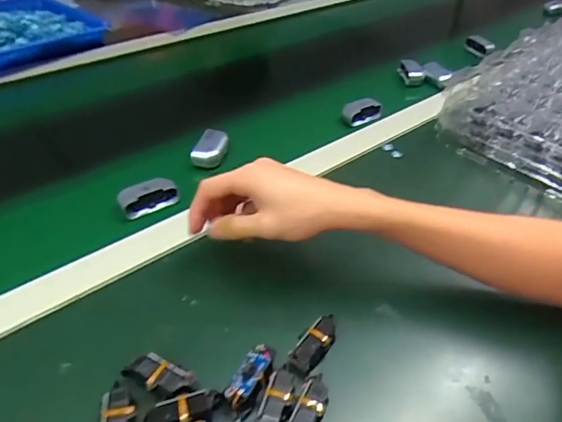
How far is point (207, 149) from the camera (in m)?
0.550
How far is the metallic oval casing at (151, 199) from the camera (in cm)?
49.6
